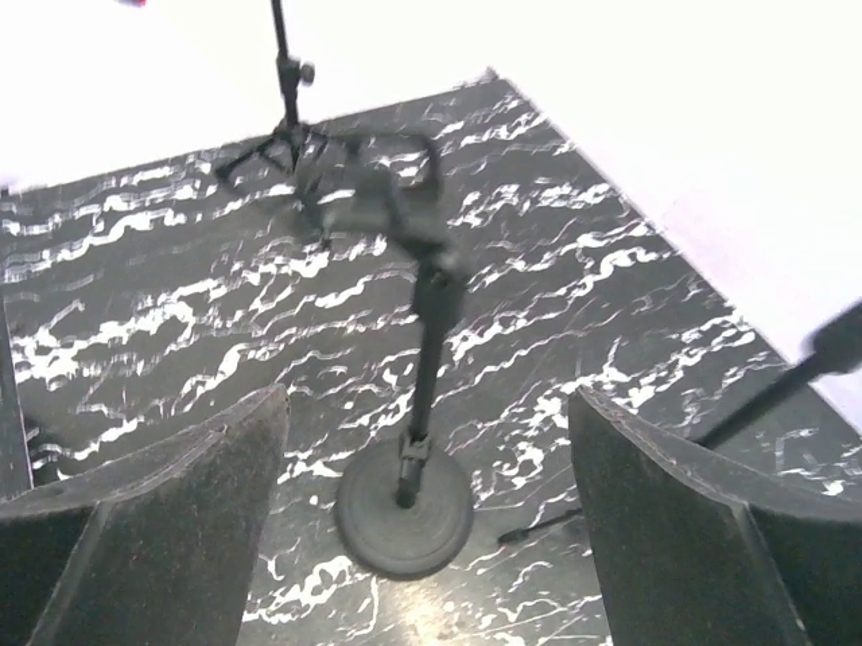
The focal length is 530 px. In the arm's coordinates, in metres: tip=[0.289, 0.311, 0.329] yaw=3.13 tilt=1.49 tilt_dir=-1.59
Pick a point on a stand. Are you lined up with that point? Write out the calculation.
Stand: at (837, 343)
Going straight down, the gripper lands at: (389, 594)
Offset right in the picture ≈ 0.168 m
Offset up in the picture ≈ 0.049 m
Picture right, in the arm's axes = (cos(yaw), sin(yaw)) = (cos(3.13), sin(3.13)) = (-1.000, 0.012)
Picture up, in the arm's axes = (-sin(yaw), cos(yaw)) = (-0.012, -1.000)
Move = offset right × picture right + offset up × picture up = 0.168 × (-1.000, 0.012) + 0.049 × (-0.012, -1.000) = (-0.169, -0.047) m
New position = tip + move = (0.289, 0.311) + (-0.169, -0.047) = (0.120, 0.264) m
Length of the move = √((-0.169)² + (-0.047)²) = 0.175 m
Lined up (within 0.02 m)? 0.175 ≥ 0.02, so no
